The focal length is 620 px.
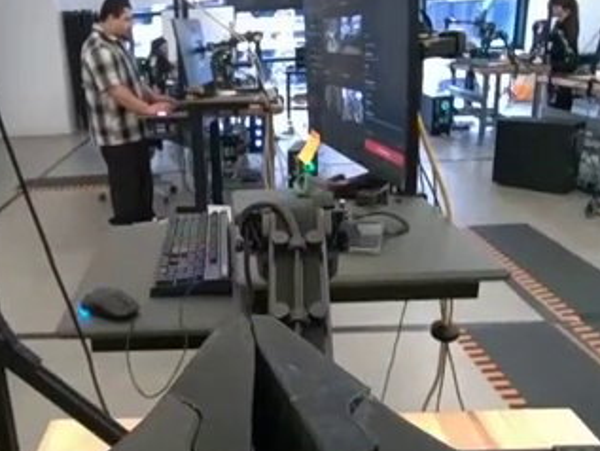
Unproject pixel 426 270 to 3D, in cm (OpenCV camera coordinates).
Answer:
(20.8, 7.6, 109.3)

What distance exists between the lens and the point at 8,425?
0.675m

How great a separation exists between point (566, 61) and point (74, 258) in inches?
173.96

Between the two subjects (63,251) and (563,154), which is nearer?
(63,251)

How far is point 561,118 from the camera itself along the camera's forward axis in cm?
533.4

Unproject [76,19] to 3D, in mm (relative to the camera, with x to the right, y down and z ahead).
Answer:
(-2168, -2004, 5725)

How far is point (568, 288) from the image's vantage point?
3.537 m

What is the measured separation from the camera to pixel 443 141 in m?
7.163

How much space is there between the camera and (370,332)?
115.40 inches

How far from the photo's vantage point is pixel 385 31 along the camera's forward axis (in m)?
1.019

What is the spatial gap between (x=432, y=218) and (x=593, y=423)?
1.458m

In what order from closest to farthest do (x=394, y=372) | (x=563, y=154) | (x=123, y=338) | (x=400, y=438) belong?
(x=400, y=438) < (x=123, y=338) < (x=394, y=372) < (x=563, y=154)

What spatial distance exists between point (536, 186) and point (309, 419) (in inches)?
227.05

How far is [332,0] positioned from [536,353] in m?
2.131

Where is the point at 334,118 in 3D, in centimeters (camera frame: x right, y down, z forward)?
(6.5, -22.3, 131.8)

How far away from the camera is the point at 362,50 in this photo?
1126 millimetres

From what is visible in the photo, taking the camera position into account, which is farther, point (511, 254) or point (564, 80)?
point (564, 80)

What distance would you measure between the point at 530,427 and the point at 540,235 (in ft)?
12.114

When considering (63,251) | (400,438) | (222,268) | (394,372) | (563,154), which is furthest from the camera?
(563,154)

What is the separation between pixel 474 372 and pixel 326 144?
1.667 metres

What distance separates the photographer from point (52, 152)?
5853 millimetres

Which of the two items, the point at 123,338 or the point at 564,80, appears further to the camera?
the point at 564,80

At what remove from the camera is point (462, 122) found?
714.5 centimetres
